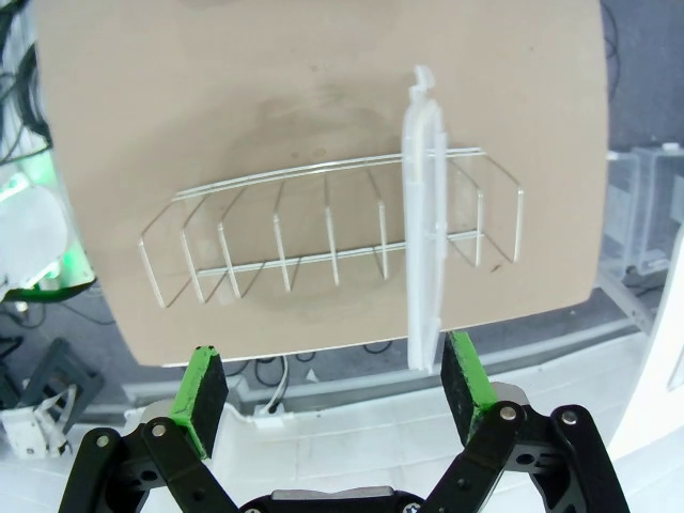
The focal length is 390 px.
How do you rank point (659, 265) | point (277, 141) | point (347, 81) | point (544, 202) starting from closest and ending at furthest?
1. point (347, 81)
2. point (277, 141)
3. point (544, 202)
4. point (659, 265)

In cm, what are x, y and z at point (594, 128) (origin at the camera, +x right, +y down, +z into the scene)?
(27.0, -14.4, 33.7)

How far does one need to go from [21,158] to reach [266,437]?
141.0cm

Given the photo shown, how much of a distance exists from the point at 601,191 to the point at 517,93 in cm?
15.5

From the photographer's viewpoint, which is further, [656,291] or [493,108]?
[656,291]

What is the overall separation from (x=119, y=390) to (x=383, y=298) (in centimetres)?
177.6

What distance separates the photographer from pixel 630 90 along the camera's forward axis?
1055 mm

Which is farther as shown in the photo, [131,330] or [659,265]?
[659,265]

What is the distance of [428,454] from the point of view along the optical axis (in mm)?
1311

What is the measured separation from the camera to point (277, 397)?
5.320 ft

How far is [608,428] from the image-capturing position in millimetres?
1159

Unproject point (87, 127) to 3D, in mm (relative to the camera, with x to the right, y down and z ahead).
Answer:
(-262, -140, 323)

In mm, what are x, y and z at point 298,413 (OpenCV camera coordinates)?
(-187, 646, 1608)

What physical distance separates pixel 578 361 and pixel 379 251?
1.601 meters

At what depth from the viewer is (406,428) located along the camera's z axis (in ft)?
4.750

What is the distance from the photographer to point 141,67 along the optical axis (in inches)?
11.95

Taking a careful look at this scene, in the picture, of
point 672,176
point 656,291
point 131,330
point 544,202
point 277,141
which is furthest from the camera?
point 656,291

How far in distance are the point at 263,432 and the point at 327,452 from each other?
310 mm

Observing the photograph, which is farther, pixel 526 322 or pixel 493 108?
pixel 526 322

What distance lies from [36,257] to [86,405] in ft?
4.904

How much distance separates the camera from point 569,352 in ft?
5.182

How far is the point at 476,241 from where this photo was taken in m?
0.392

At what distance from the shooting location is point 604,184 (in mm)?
364
